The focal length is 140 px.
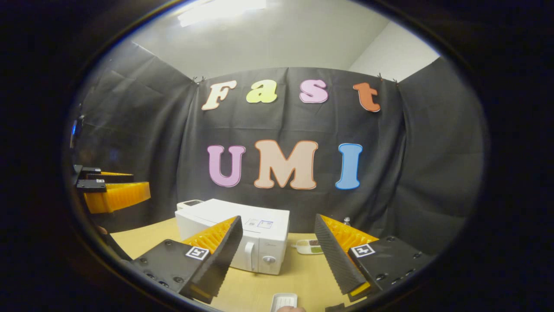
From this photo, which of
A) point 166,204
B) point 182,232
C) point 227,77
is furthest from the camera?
point 227,77

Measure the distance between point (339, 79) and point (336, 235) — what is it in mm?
1142

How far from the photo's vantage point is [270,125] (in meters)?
0.860

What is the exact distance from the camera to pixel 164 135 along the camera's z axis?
765 millimetres

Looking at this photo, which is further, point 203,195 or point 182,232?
point 203,195

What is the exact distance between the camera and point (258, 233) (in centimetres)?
37.9

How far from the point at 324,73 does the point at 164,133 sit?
135.0cm

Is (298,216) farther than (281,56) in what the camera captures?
No

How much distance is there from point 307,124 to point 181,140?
97.3cm

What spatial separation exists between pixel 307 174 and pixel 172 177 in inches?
38.74

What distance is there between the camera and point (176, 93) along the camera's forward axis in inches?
32.23

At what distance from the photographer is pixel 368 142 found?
2.477ft

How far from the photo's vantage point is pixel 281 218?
1.759 ft

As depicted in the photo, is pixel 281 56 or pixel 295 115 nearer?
pixel 295 115

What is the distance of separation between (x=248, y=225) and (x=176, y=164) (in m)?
0.841

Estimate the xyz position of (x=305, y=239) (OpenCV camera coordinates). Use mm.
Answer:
(163, 545, 680)

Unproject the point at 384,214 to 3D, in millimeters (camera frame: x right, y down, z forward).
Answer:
(755, 448, 690)

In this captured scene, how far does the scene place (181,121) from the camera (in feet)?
2.974

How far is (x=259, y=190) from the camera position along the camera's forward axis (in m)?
0.823

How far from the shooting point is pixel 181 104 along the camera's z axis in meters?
0.893

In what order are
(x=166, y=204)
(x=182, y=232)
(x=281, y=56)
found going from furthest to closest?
(x=281, y=56), (x=166, y=204), (x=182, y=232)

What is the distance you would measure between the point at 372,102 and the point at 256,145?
2.959ft

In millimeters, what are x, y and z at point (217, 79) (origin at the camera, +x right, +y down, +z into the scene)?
(-565, -834, 1003)
